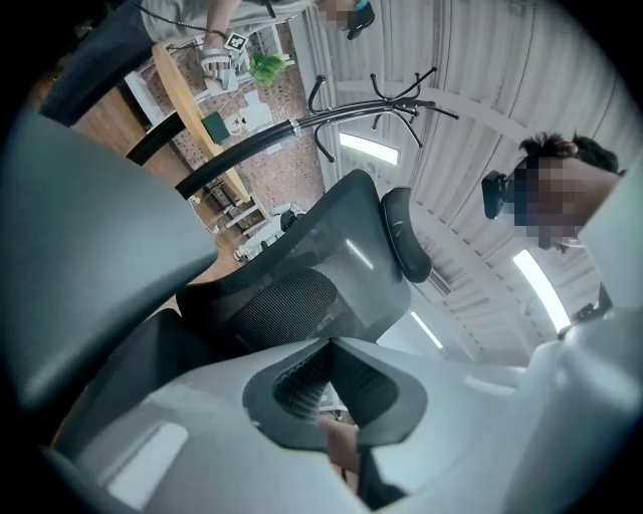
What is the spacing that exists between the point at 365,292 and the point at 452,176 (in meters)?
2.118

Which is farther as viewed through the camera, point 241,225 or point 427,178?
point 241,225

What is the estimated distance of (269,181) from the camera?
263.3 centimetres

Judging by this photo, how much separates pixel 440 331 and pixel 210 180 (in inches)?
170.04

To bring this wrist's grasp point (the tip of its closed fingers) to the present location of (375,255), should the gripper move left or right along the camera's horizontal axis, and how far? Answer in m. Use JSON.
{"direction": "right", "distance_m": 0.131}

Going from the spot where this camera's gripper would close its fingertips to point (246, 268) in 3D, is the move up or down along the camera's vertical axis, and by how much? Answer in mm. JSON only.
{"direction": "up", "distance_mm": 38}

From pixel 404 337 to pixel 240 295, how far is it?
432.5cm

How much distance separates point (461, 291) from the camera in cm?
215.8

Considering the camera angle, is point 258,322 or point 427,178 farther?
point 427,178

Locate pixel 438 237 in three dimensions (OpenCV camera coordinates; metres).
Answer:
(1.693, -0.326, 1.947)

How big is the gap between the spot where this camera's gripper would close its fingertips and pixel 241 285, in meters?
0.193

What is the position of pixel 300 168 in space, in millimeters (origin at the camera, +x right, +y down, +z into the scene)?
(-494, -1860, 2796)

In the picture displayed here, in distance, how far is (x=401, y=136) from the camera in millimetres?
1650

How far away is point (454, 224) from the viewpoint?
5.774 ft

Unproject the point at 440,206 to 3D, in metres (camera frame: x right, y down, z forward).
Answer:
(1.673, -0.769, 1.823)

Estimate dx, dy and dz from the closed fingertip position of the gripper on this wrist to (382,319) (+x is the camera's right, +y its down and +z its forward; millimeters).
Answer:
(179, 146, 349)

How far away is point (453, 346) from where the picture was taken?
2.602 meters

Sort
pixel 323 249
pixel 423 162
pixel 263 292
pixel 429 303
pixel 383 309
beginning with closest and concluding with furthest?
pixel 263 292, pixel 323 249, pixel 383 309, pixel 423 162, pixel 429 303

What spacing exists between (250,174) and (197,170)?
264.7 cm

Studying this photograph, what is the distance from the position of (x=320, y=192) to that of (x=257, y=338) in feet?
12.089

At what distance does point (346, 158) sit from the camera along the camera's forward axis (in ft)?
8.858

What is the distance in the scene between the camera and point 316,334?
1.067ft

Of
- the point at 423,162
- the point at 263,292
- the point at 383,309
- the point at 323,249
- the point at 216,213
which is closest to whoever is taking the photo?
the point at 263,292

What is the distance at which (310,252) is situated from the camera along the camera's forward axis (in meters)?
0.300

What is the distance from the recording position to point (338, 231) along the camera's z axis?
1.085 ft

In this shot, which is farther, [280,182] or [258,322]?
[280,182]

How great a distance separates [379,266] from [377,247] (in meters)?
0.056
